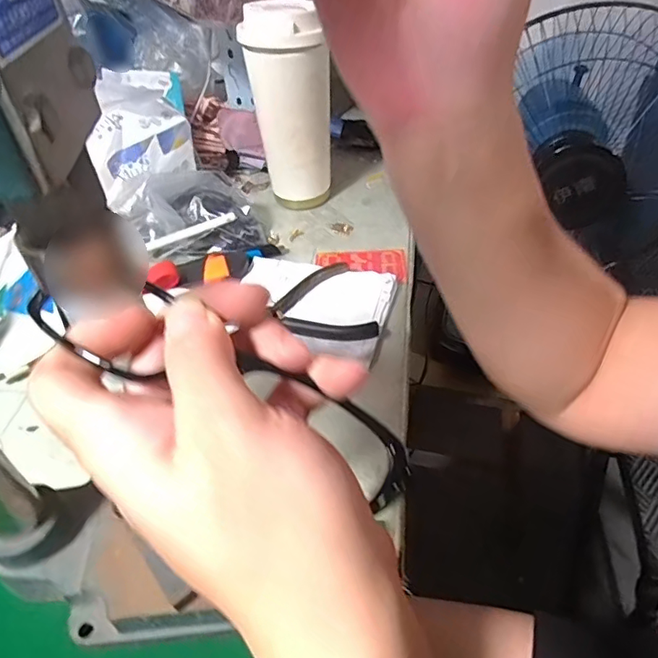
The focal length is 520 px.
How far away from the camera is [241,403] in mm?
133

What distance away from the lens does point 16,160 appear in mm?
129

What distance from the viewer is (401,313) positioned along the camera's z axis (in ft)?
1.504

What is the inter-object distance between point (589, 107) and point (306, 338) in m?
0.458

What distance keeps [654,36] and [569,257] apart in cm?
45.6

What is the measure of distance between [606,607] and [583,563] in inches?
3.57

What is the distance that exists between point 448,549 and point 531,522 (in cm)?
17.7

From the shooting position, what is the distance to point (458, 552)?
1.059 m

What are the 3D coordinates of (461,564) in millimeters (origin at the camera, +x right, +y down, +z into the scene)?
(269, 478, 1060)

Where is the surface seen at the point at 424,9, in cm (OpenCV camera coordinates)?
(3.1, -10.2, 16.7)

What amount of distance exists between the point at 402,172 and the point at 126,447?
0.152m

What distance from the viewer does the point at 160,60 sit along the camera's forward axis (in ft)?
2.203

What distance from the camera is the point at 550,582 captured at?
39.95 inches

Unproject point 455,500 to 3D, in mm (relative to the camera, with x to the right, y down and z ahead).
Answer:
(251, 340, 1033)

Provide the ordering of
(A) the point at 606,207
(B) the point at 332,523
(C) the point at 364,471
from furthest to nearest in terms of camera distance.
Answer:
(A) the point at 606,207
(C) the point at 364,471
(B) the point at 332,523

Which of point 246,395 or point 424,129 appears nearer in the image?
point 246,395

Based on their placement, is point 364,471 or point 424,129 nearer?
point 424,129

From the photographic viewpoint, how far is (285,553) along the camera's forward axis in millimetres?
120

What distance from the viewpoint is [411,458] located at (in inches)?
40.29

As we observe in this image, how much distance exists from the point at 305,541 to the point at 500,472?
3.086ft

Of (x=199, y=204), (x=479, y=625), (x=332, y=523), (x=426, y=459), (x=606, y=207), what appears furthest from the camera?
(x=426, y=459)

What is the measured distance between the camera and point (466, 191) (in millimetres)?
213

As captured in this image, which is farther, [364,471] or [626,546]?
[626,546]
